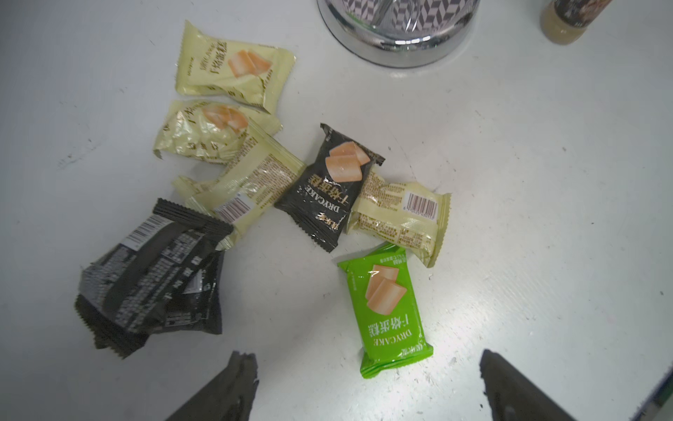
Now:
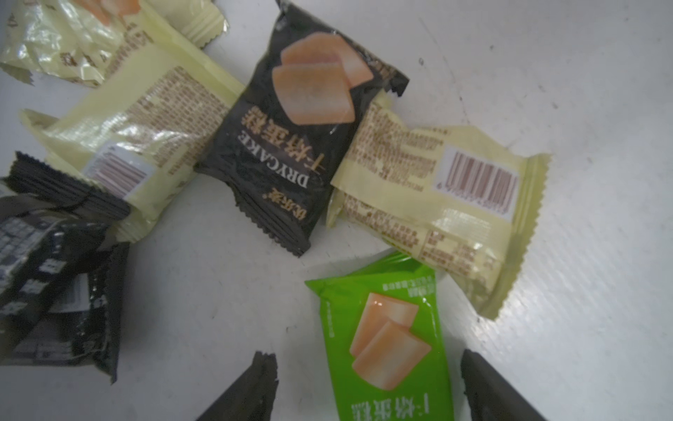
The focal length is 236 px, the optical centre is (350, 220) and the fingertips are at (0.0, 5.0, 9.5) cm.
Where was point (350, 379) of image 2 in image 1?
[366, 312]
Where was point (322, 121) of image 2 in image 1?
[347, 180]
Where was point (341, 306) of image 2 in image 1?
[359, 273]
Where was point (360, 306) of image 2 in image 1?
[369, 273]
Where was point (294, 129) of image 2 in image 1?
[334, 184]
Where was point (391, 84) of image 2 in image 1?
[376, 161]
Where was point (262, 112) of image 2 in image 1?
[319, 177]
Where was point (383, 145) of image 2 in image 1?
[377, 191]
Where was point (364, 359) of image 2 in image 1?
[373, 300]
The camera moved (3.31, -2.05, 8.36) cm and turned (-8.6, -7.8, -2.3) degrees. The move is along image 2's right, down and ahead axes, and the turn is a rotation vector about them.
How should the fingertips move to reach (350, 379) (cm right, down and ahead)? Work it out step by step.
Match in image 1: (366, 312)
Lens distortion: small
With the camera's turn undone = (366, 312) rotated by (8.6, 7.8, 2.3) degrees = (394, 276)
Parallax in y = 276 - 379 = -103 px
Pixels from centre = 276 - 220 = 56 px
Depth = (focal length × move down - pixels from centre × move ahead) / parallax = (236 × (-2.05) - 56 × 8.36) / (-103) = (-483.8 - 468.16) / (-103) = -951.96 / (-103) = 9.2 cm
Right of the camera ≈ 0.0 cm
Down from the camera ≈ 5.8 cm
Offset = (right, down, depth) - fingertips = (0.0, 5.8, 9.2) - (0.0, 5.0, 9.5) = (0.0, 0.8, -0.3) cm
If I closed now, would that point be between the fingertips? yes
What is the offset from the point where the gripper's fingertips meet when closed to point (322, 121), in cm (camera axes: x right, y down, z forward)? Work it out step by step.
Match in image 1: (347, 180)
Lens distortion: small
With the camera's turn undone = (347, 180) rotated by (8.6, 7.8, 2.3) degrees = (382, 142)
Parallax in x = 382 - 322 = 60 px
Pixels from centre = 382 - 350 = 32 px
Depth = (focal length × move right - pixels from centre × move ahead) / parallax = (236 × 3.31 - 32 × 8.36) / 60 = (781.16 - 267.52) / 60 = 513.64 / 60 = 8.6 cm
Right of the camera ≈ -1.0 cm
Down from the camera ≈ -3.4 cm
Offset = (right, down, depth) - fingertips = (-1.0, -3.4, 8.6) - (0.0, 5.0, 9.5) = (-1.0, -8.4, -0.9) cm
If I closed now, would that point be between the fingertips? no
